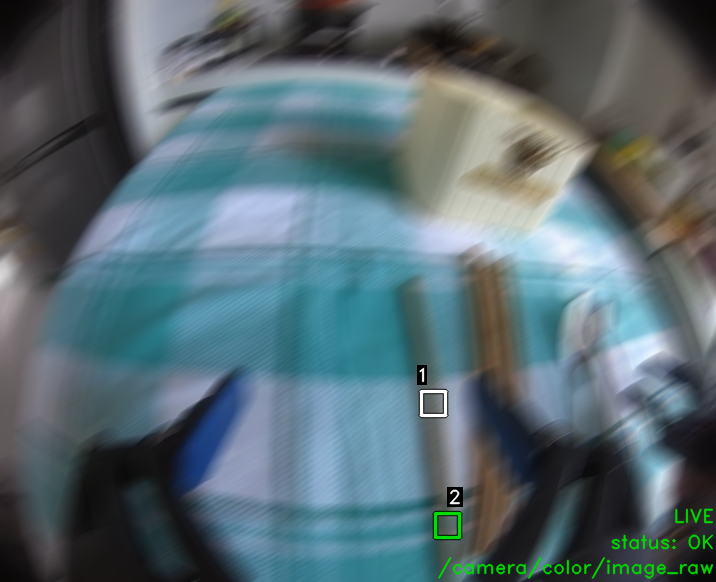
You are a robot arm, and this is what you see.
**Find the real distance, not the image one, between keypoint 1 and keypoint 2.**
7.9 cm

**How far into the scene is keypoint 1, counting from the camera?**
15.3 cm

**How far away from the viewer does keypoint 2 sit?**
10.9 cm

